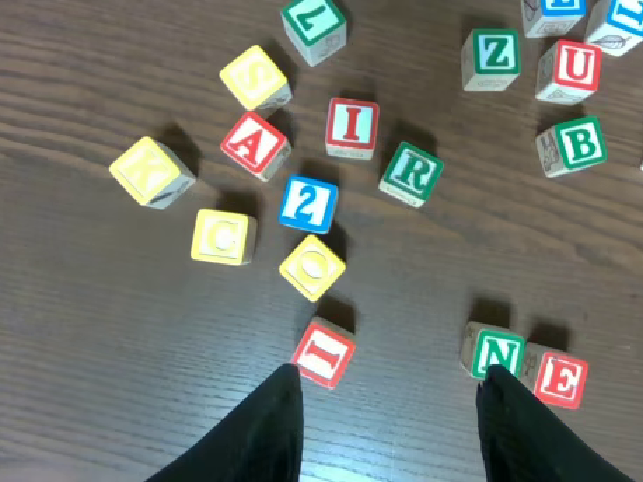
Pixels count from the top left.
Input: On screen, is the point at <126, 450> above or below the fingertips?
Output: Below.
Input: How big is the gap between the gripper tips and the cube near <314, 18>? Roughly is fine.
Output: About 25 cm.
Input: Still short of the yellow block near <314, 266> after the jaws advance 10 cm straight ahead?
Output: yes
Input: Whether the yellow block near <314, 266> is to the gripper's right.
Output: no
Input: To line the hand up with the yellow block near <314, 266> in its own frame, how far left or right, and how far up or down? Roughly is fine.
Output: 4 cm to the left, 7 cm down.
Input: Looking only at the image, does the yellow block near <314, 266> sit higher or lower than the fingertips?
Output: Higher.
